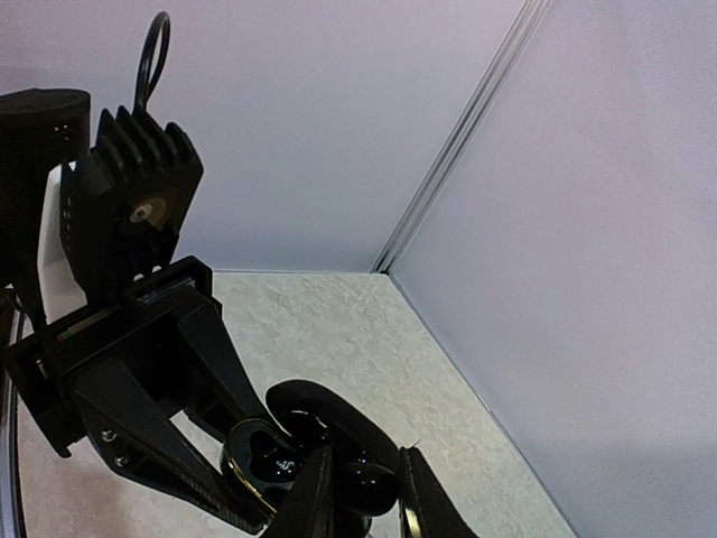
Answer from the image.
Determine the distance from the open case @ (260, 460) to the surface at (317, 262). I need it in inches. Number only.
28.0

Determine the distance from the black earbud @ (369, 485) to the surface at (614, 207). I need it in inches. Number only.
23.2

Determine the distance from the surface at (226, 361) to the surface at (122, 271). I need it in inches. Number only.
2.0

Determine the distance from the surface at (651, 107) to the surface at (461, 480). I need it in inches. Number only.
25.3

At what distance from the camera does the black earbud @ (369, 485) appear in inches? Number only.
3.4

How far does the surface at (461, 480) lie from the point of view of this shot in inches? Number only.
19.4

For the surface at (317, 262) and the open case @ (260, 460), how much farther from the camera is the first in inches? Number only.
27.7

